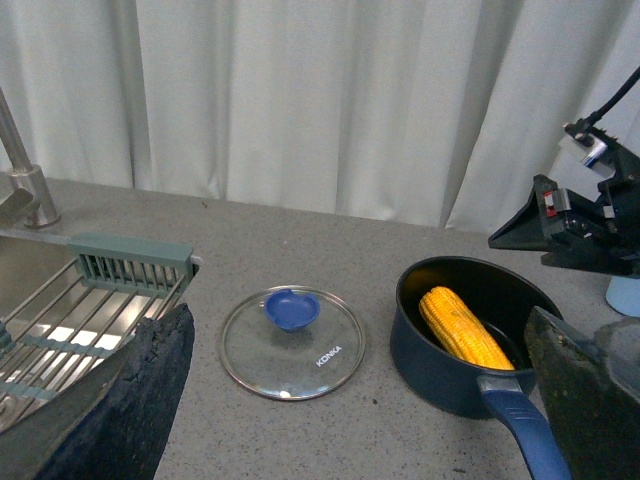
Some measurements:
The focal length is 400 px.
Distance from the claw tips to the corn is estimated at 35cm.
